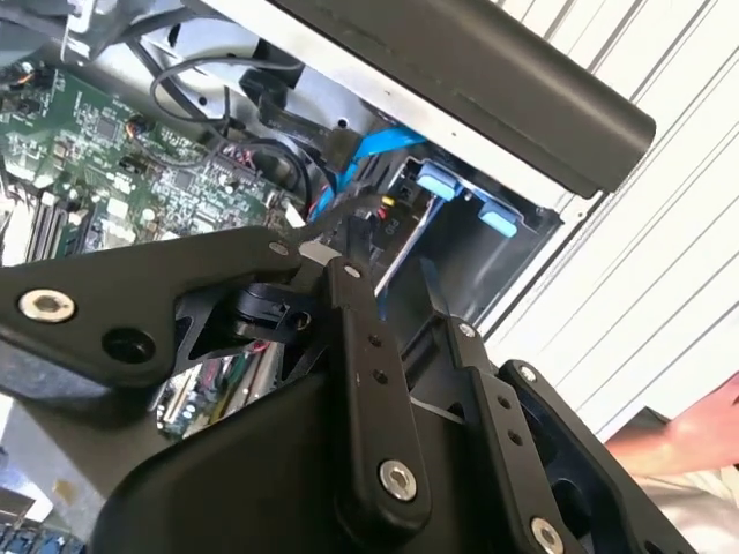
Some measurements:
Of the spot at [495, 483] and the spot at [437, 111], the spot at [437, 111] is lower.
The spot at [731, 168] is 0mm above the tabletop.
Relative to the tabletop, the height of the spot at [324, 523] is 295mm.
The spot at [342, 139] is 188mm above the tabletop.
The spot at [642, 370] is 0mm above the tabletop.
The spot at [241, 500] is 296mm above the tabletop.
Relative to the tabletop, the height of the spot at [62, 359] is 286mm.
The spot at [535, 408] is 254mm above the tabletop.
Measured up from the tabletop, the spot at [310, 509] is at 294mm.
